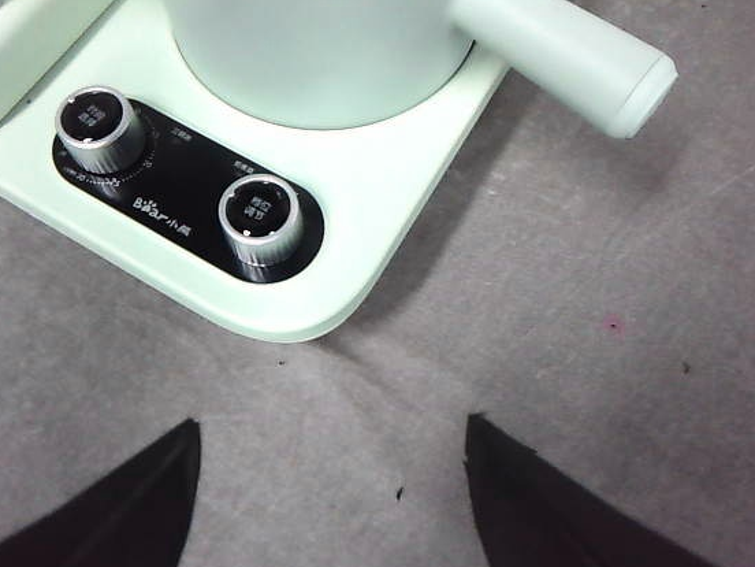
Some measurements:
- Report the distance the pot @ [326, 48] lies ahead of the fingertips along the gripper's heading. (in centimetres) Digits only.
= 15.0
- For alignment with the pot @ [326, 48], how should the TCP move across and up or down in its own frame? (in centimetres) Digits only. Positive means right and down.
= -0.2, -7.3
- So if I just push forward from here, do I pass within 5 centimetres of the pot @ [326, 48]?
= no
